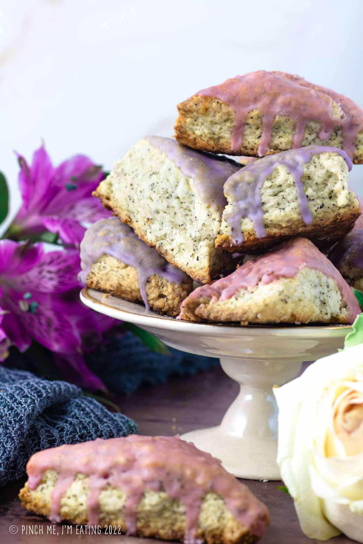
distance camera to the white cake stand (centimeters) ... 57
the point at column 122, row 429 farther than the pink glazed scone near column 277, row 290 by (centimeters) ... 9
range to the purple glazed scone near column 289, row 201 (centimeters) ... 52
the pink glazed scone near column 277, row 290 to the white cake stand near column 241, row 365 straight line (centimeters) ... 10
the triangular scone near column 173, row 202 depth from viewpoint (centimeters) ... 56
